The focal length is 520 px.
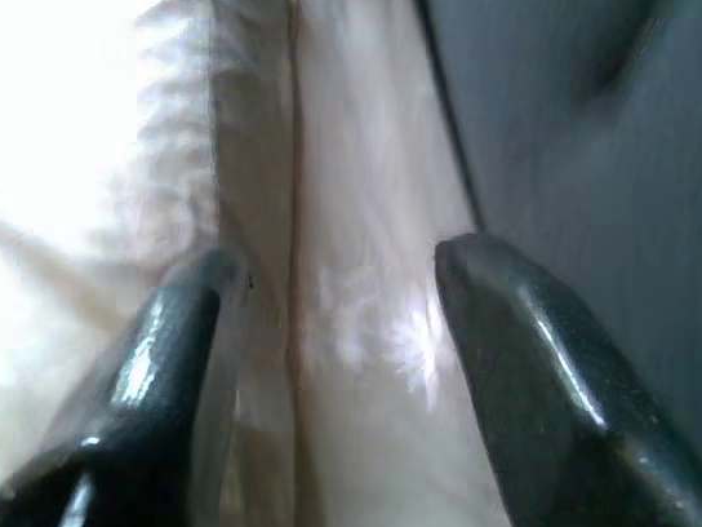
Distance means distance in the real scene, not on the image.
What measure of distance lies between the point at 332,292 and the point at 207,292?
26.8 centimetres

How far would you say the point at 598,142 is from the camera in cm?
19.3

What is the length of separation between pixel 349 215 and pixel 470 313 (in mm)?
291

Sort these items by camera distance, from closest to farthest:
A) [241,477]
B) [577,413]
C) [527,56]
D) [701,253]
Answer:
[577,413]
[701,253]
[241,477]
[527,56]

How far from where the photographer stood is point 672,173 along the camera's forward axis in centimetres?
14.9

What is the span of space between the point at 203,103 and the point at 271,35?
130 mm

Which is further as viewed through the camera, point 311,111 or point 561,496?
point 311,111

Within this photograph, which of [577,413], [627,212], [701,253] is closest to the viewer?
[577,413]

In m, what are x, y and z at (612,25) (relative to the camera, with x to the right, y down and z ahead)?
(0.093, -0.085, 0.182)

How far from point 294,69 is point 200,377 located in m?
0.395

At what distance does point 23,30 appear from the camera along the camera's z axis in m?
0.286

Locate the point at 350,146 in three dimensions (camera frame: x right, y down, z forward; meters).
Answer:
(-0.001, -0.093, 0.411)

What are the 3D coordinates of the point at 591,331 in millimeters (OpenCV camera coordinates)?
(30, 8, 65)

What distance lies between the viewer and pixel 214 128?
26.9 centimetres

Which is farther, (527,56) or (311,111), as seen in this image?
(311,111)

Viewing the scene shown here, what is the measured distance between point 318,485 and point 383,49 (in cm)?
36.6

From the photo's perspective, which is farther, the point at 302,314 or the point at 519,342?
the point at 302,314

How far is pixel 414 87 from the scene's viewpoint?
1.468 feet

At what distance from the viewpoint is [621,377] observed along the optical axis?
60 mm

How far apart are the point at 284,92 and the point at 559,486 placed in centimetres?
35.6

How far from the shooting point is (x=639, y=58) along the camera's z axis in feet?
0.541

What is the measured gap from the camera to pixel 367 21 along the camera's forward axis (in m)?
0.479

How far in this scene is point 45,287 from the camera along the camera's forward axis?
0.197 metres
